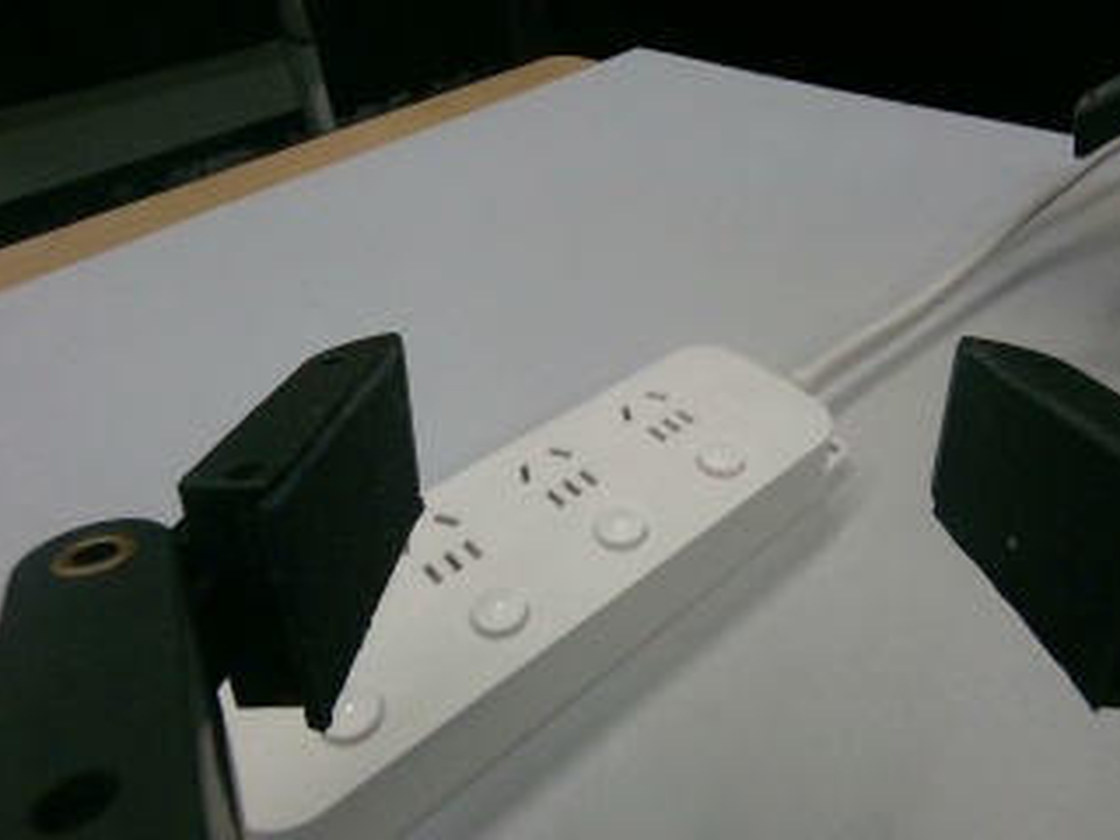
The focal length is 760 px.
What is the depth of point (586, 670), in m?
0.208
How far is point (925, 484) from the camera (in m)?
0.271
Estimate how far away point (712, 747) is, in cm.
20.0
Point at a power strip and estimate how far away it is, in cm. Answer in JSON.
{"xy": [582, 533], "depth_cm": 21.7}
